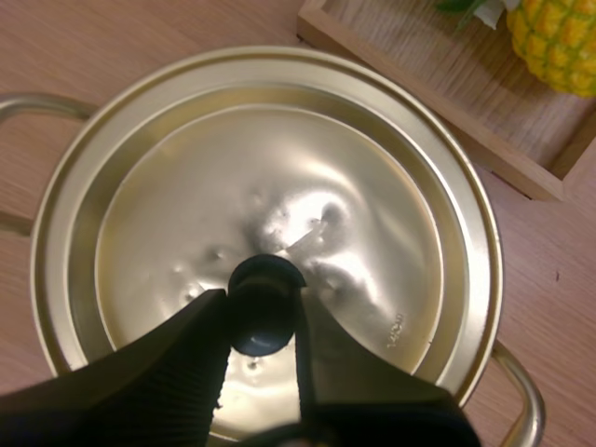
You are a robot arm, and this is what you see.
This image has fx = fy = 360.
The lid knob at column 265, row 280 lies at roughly 12.4 cm from the camera.
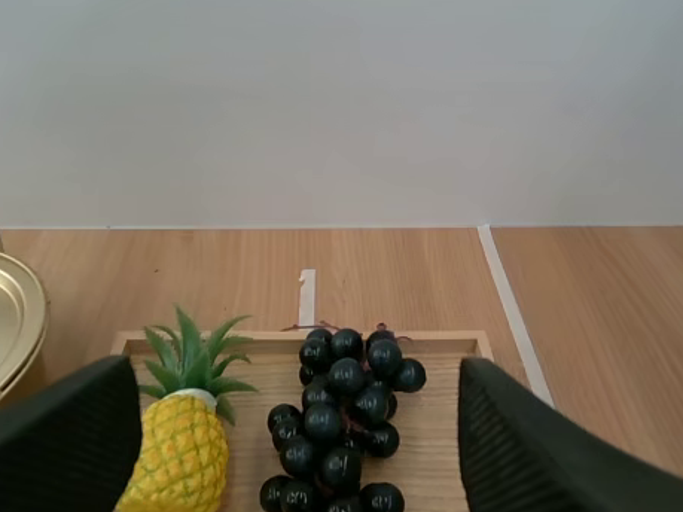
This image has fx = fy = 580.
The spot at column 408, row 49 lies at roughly 43.3 cm from the camera.
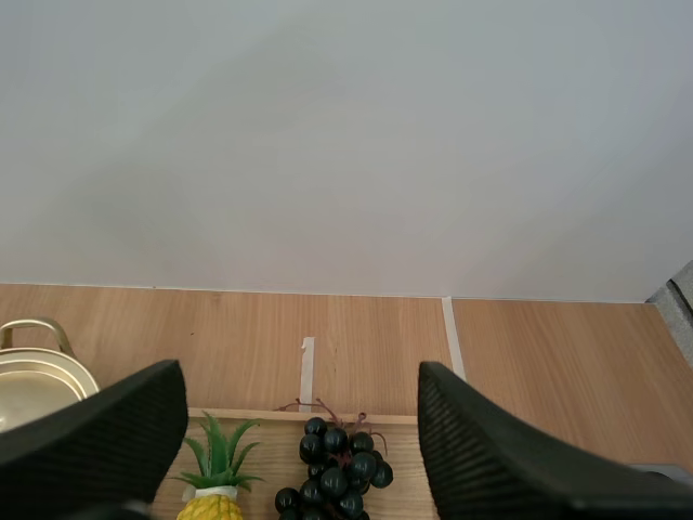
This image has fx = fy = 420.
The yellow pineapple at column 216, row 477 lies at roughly 33.0 cm from the camera.
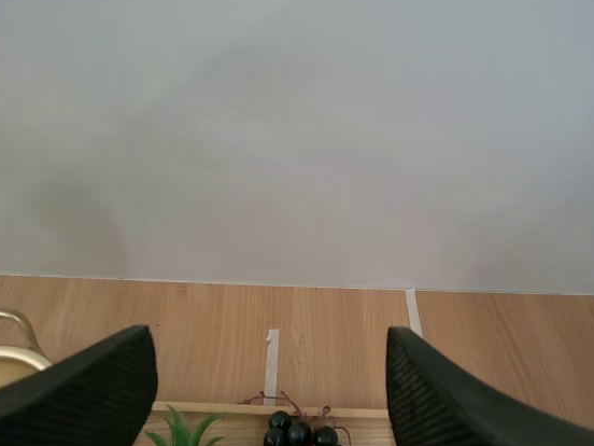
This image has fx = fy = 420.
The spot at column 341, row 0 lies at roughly 26.4 cm from the camera.
